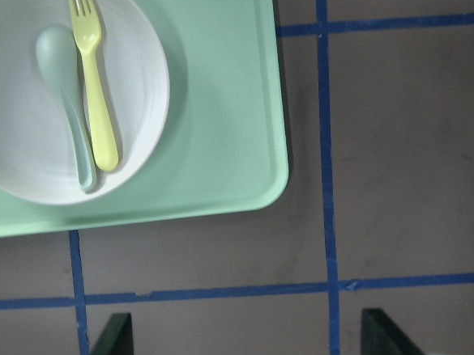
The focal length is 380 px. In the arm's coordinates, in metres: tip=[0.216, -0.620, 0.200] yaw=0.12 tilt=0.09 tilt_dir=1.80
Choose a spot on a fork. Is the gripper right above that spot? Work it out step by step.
Fork: pixel (83, 13)
Going straight down, the gripper lands at: (233, 242)
Gap right in the picture ≈ -0.127 m
Gap up in the picture ≈ 0.208 m
Picture right, in the arm's axes = (cos(yaw), sin(yaw)) = (cos(0.12), sin(0.12)) = (0.993, 0.120)
Picture up, in the arm's axes = (-sin(yaw), cos(yaw)) = (-0.120, 0.993)
Move = gap right · picture right + gap up · picture up = -0.127 · (0.993, 0.120) + 0.208 · (-0.120, 0.993) = (-0.151, 0.191) m
Target = tip + move = (0.216, -0.620) + (-0.151, 0.191) = (0.065, -0.429) m
Length of the move = √((-0.151)² + 0.191²) = 0.243 m
Lined up (within 0.02 m)? 0.243 ≥ 0.02, so no
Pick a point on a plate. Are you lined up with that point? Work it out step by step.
Plate: pixel (12, 126)
Going straight down, the gripper lands at: (233, 242)
Gap right in the picture ≈ -0.199 m
Gap up in the picture ≈ 0.113 m
Picture right, in the arm's axes = (cos(yaw), sin(yaw)) = (cos(0.12), sin(0.12)) = (0.993, 0.120)
Picture up, in the arm's axes = (-sin(yaw), cos(yaw)) = (-0.120, 0.993)
Move = gap right · picture right + gap up · picture up = -0.199 · (0.993, 0.120) + 0.113 · (-0.120, 0.993) = (-0.211, 0.088) m
Target = tip + move = (0.216, -0.620) + (-0.211, 0.088) = (0.005, -0.532) m
Length of the move = √((-0.211)² + 0.088²) = 0.229 m
Lined up (within 0.02 m)? 0.229 ≥ 0.02, so no
